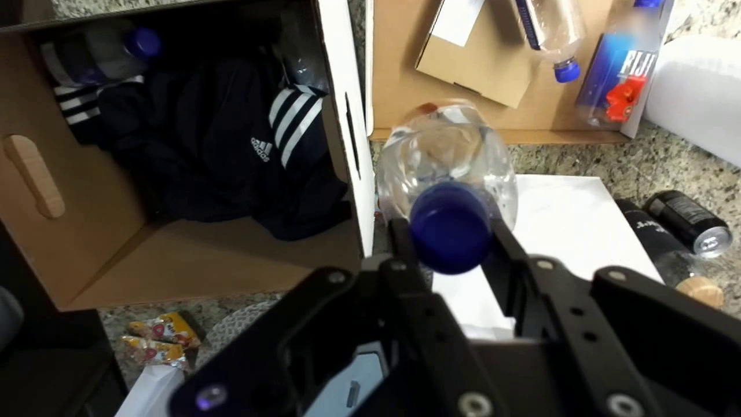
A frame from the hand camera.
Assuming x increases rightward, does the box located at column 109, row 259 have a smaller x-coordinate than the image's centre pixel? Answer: yes
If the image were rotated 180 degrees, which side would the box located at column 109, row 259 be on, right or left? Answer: right
